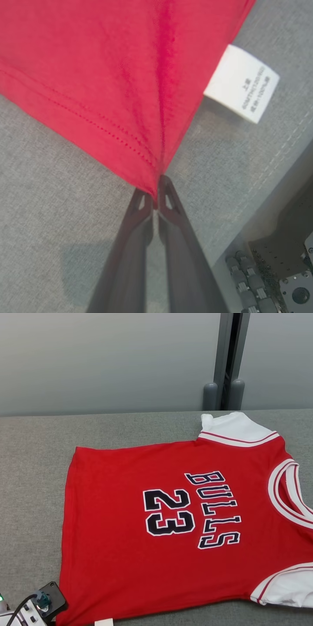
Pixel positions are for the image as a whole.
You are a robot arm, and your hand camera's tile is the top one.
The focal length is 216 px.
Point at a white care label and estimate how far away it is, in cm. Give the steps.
Pixel: (241, 82)
Edges: (216, 69), (270, 98)
Size in the image = √((270 − 216)² + (98 − 69)²) = 61 px
True size ≈ 2.9 cm
Distance = focal length × true size / size in the image = 216 × 2.9 / 61 = 10.3 cm
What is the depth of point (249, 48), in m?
0.12
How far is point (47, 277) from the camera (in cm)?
13.1
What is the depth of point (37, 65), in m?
0.12
